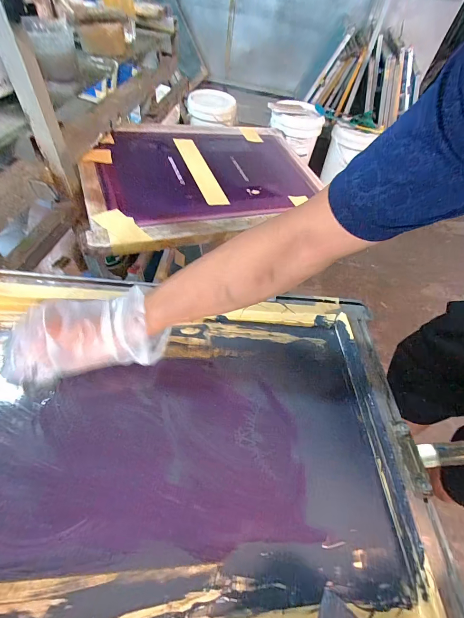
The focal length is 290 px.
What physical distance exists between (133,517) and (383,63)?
2573 millimetres

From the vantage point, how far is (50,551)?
265 millimetres

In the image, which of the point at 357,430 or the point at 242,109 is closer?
the point at 357,430

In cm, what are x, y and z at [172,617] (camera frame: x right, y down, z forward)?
(-5.3, 27.5, 25.5)

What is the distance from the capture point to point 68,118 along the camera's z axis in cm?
52.5

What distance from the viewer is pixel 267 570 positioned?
11.26 inches

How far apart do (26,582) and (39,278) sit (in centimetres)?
32.8

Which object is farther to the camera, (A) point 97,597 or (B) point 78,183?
(B) point 78,183

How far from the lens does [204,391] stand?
0.380m

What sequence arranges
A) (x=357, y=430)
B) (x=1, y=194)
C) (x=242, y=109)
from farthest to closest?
(x=242, y=109), (x=1, y=194), (x=357, y=430)

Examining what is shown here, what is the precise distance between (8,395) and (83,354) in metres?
0.102

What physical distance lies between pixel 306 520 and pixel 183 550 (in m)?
0.135

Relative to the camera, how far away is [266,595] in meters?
0.276

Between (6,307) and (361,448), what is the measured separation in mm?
501

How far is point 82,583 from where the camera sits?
0.256 metres

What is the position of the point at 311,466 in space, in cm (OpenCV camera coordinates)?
(9.6, 19.2, 34.8)

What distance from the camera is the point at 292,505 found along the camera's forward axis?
32.3 cm

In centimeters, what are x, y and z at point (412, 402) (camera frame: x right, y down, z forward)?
(36.1, 18.6, 57.2)

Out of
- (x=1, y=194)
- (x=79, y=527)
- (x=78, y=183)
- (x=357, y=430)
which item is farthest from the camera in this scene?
(x=78, y=183)

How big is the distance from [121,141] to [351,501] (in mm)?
765

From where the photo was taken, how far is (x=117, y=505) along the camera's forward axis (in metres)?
0.295

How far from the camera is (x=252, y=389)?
1.295 feet

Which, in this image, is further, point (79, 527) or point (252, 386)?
point (252, 386)
